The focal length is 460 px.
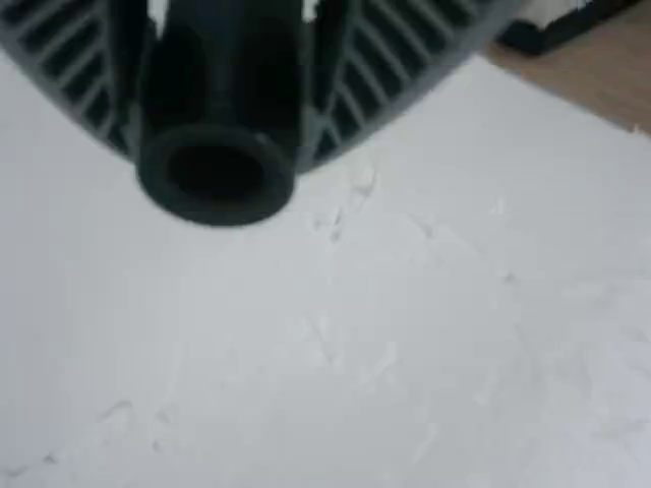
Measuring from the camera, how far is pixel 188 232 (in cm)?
20.9

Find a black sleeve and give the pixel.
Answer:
(219,113)
